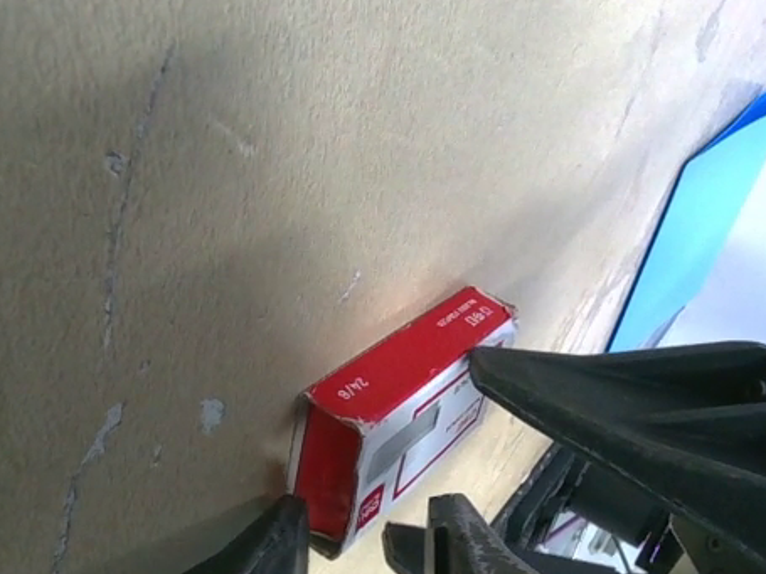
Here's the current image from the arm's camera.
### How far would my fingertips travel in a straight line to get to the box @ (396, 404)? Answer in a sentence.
Measured at the fingertips, my distance to the box @ (396, 404) is 22 millimeters.

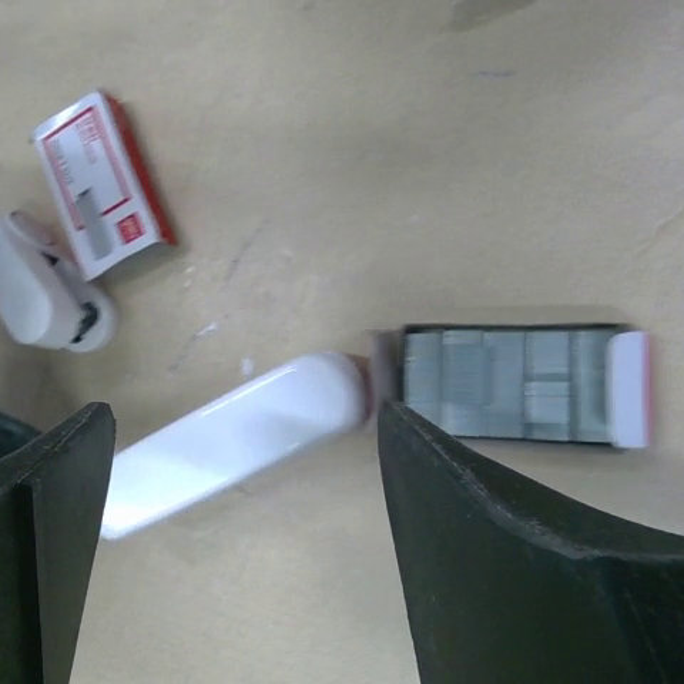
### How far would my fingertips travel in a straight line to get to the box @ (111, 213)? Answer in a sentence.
Measured at the fingertips, my distance to the box @ (111, 213) is 126 millimeters.

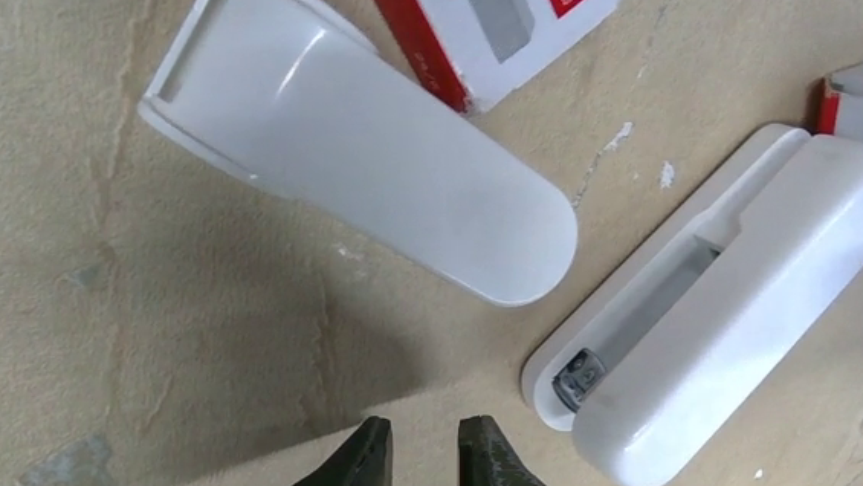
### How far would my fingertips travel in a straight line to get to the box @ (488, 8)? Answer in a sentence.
Measured at the fingertips, my distance to the box @ (488, 8) is 87 millimeters.

